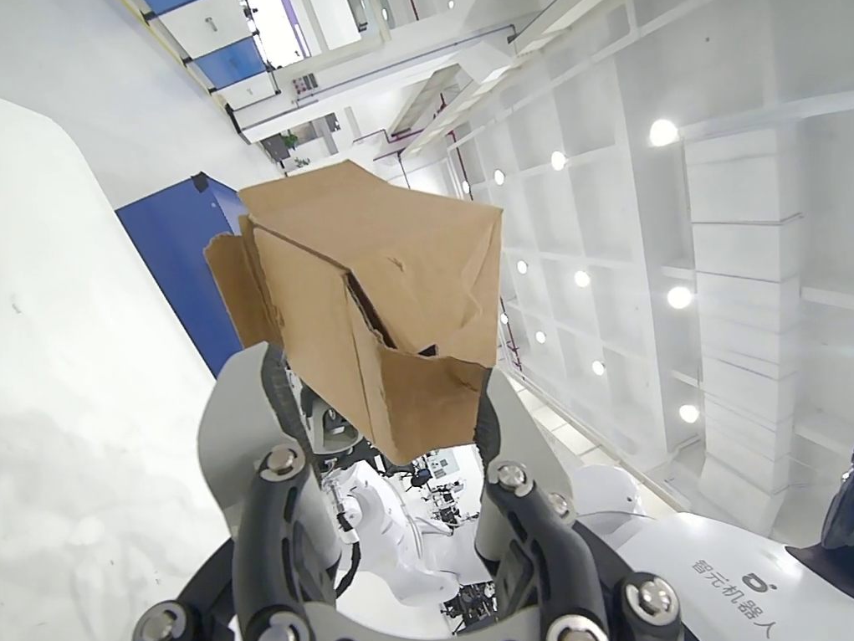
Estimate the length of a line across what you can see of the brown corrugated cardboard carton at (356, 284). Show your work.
Actual size ≈ 10.1 cm
Opposite edges: (322, 396), (388, 185)
Apparent size = sqrt((388 - 322)^2 + (396 - 185)^2) = 221 px
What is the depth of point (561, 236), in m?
5.30
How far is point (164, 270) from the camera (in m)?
0.65
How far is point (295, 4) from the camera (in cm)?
501.2
